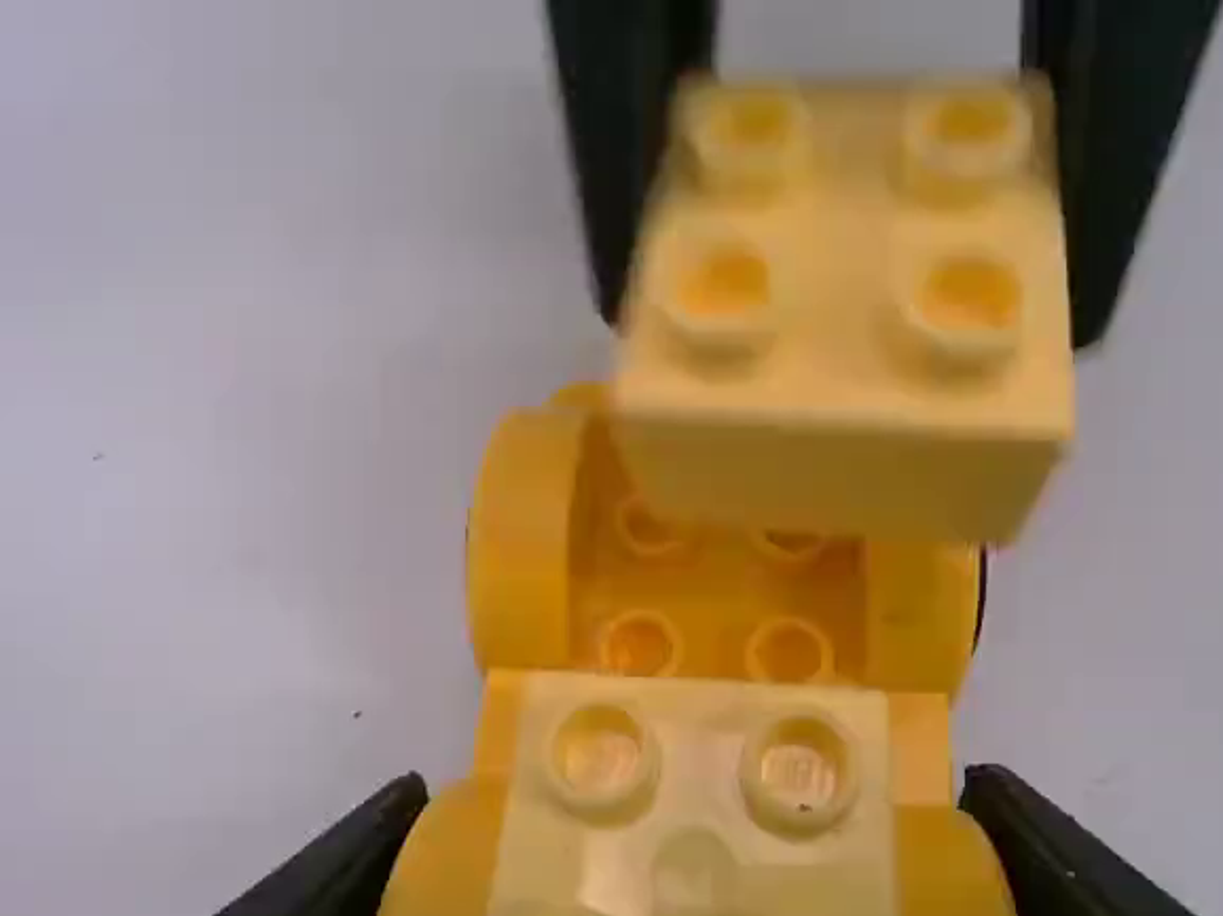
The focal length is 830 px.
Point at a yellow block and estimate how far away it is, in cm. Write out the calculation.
Position in the image: (585, 580)
Opposite edges: (468, 524), (977, 555)
Apparent size = √((977 − 468)² + (555 − 524)²) = 510 px
Physical size ≈ 5.5 cm
Depth = focal length × physical size / apparent size = 830 × 5.5 / 510 = 9.0 cm
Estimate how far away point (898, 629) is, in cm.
8.8
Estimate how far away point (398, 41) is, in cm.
19.3
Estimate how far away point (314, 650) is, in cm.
11.9
